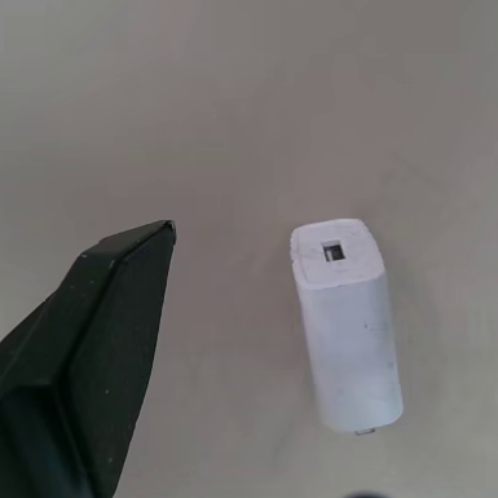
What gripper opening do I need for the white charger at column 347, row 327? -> 2.2 cm
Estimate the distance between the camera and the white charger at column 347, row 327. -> 12.5 cm
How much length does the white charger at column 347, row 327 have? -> 5.6 cm
